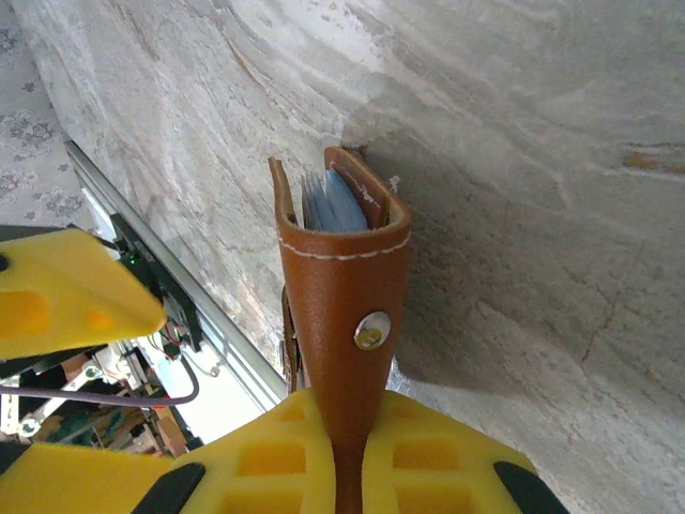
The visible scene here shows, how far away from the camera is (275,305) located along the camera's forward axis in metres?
0.218

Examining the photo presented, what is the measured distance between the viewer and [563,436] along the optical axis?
10.4 cm

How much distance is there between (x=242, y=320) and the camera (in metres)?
0.273

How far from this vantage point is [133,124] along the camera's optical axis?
0.944ft

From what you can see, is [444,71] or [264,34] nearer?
[444,71]

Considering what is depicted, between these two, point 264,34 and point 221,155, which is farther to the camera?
point 221,155

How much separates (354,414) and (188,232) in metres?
0.249

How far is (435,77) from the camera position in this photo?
0.297ft

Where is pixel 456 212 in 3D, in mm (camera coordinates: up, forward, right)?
(11, 101, 27)

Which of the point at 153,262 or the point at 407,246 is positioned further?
the point at 153,262

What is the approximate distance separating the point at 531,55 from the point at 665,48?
0.020m

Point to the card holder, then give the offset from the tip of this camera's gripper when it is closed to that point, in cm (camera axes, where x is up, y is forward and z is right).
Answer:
[343,283], offset (3.2, -3.4, -0.1)

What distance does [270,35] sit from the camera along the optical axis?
0.129 meters

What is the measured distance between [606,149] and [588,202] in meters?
0.010

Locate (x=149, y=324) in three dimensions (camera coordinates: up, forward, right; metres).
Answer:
(-0.017, 0.104, -0.049)

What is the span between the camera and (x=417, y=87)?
3.75 inches

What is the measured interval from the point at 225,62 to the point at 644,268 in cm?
14.9

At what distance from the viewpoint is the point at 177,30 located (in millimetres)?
177
